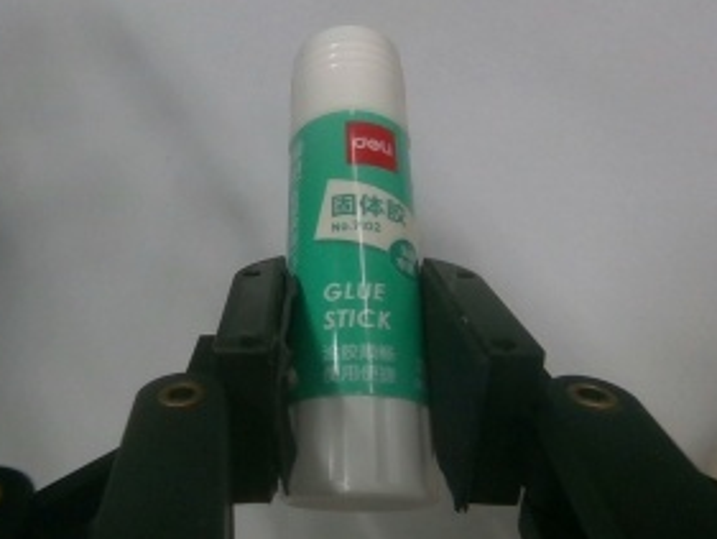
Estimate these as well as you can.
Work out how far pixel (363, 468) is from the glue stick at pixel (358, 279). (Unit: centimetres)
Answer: 2.5 centimetres.
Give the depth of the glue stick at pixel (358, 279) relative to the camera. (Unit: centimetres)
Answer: 7.9 centimetres.
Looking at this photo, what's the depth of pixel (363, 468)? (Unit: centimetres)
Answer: 6.8 centimetres.
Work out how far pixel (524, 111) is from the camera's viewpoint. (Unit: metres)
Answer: 0.222 metres.
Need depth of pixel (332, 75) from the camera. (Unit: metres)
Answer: 0.097 metres.
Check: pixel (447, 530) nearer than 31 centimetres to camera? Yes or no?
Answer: Yes.
